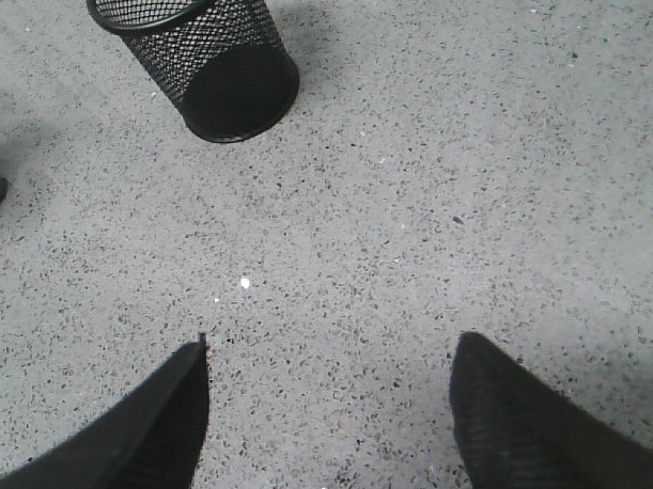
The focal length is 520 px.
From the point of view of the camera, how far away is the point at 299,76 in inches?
13.57

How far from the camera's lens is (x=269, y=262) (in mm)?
287

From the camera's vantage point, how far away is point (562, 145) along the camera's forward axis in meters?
0.271

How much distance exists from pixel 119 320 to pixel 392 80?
0.214m

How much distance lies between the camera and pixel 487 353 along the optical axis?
0.330 ft

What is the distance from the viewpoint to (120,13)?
28.4 centimetres

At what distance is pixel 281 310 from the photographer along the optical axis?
0.273m

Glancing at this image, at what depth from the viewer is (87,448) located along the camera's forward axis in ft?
0.246

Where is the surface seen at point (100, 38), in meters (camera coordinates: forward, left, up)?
(0.420, 0.180, 0.164)

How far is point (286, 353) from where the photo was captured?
0.857 feet

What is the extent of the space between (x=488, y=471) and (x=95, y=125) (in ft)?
1.187

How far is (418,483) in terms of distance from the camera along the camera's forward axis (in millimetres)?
221

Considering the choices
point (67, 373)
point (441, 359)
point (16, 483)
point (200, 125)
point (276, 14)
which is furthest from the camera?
point (276, 14)

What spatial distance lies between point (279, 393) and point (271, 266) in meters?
0.068

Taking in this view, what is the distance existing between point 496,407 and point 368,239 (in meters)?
0.190

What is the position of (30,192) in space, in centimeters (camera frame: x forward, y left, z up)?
(36.1, 20.2, 3.5)

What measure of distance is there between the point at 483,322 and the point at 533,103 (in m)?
0.129

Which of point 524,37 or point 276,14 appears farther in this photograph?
point 276,14

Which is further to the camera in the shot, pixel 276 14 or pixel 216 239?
pixel 276 14

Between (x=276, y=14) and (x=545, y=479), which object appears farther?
(x=276, y=14)

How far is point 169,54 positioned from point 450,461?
0.771 feet

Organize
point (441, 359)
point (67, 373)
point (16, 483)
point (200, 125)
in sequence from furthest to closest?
point (200, 125) > point (67, 373) > point (441, 359) > point (16, 483)

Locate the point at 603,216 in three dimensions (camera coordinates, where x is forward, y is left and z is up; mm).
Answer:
(249, -131, 13)
